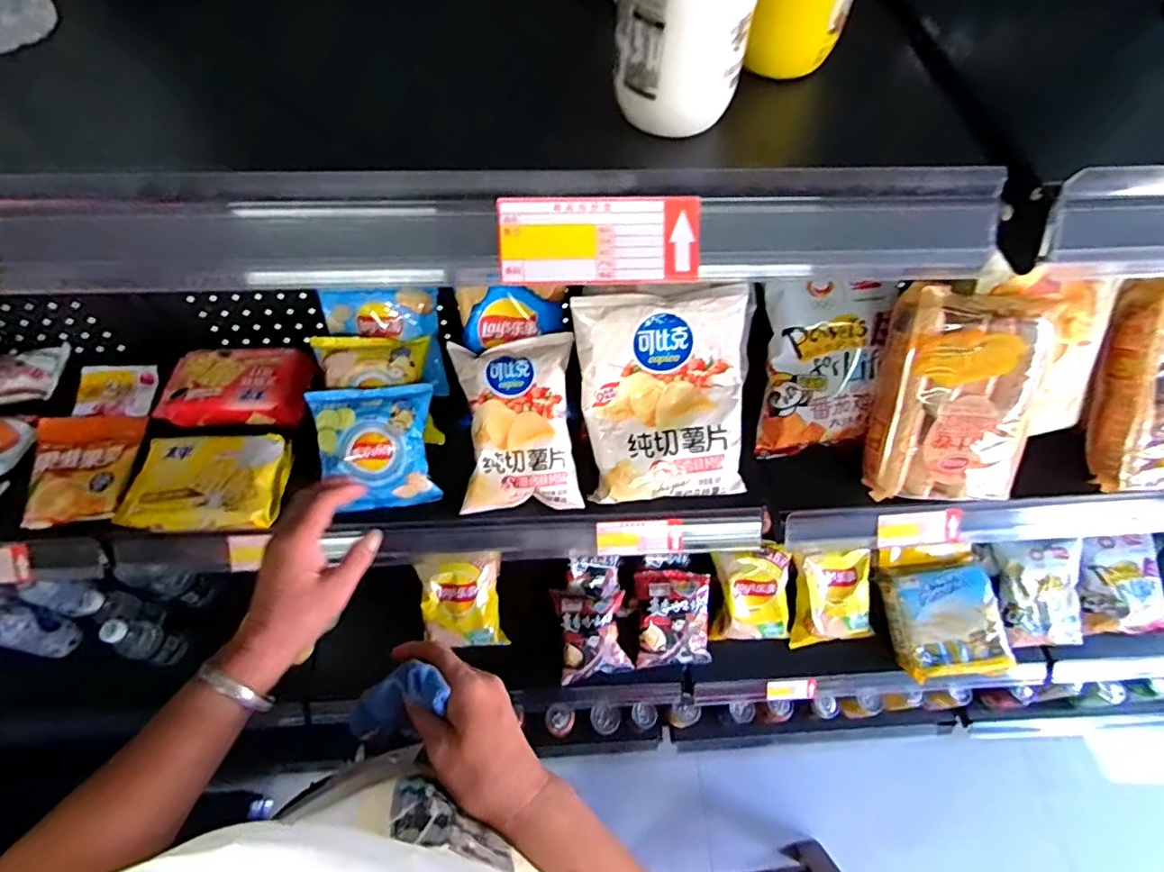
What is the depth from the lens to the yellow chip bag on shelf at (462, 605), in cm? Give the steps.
Edges: (462, 553), (462, 647)
Physical span across the view ≈ 17.4 cm
Span in pixels = 647 − 553 = 94 px
Focal length ≈ 570 px
Depth = focal length × physical span ÷ span in pixels = 570 × 17.4 ÷ 94 = 105.5 cm
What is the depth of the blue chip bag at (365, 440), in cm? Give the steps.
Edges: (305, 401), (432, 389)
Physical span across the view ≈ 13.4 cm
Span in pixels = √((432 − 305)² + (401 − 389)²) = 128 px
Depth = focal length × physical span ÷ span in pixels = 570 × 13.4 ÷ 128 = 59.7 cm
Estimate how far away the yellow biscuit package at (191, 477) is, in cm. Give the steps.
Edges: (129, 487), (287, 483)
Physical span across the view ≈ 16.0 cm
Span in pixels = √((287 − 129)² + (487 − 483)²) = 158 px
Depth = focal length × physical span ÷ span in pixels = 570 × 16.0 ÷ 158 = 57.7 cm
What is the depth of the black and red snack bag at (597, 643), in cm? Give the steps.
Edges: (559, 590), (568, 685)
Physical span across the view ≈ 17.5 cm
Span in pixels = √((568 − 559)² + (685 − 590)²) = 95 px
Depth = focal length × physical span ÷ span in pixels = 570 × 17.5 ÷ 95 = 105.0 cm
